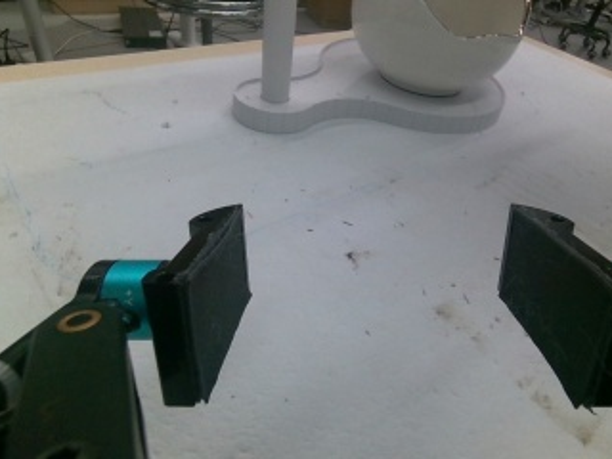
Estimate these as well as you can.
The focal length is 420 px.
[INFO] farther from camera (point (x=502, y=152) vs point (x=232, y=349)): point (x=502, y=152)
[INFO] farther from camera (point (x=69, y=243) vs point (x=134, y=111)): point (x=134, y=111)
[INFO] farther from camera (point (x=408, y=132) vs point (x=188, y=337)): point (x=408, y=132)
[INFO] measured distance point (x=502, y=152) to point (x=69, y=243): 0.288 metres
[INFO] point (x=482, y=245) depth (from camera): 0.224 metres
